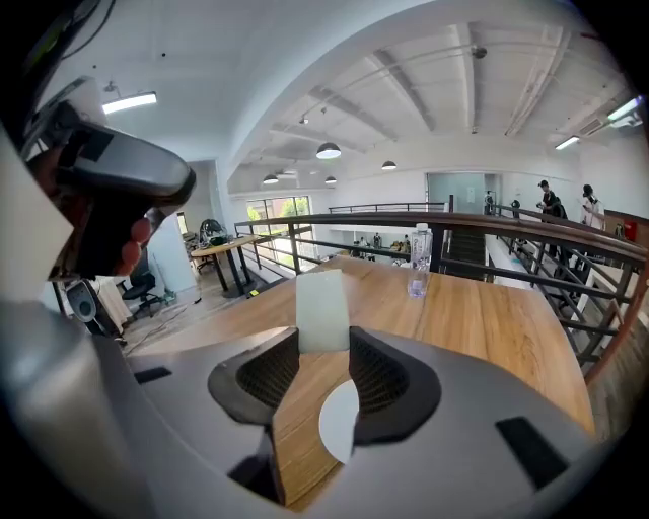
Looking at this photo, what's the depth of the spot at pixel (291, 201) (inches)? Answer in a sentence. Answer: The depth of the spot at pixel (291, 201) is 260.2 in.
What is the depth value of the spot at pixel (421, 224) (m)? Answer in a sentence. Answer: Seen from the camera, the spot at pixel (421, 224) lies at a depth of 0.394 m.
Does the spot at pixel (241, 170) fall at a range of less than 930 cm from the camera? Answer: Yes.
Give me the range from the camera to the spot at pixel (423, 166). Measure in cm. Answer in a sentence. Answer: From where the picture was taken, the spot at pixel (423, 166) is about 445.3 cm away.
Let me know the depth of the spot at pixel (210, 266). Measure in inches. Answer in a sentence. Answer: From the viewpoint of this photo, the spot at pixel (210, 266) is 135.7 in away.
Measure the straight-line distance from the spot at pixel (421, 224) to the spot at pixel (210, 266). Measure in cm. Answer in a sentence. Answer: distance from the spot at pixel (421, 224) to the spot at pixel (210, 266) is roughly 448.4 cm
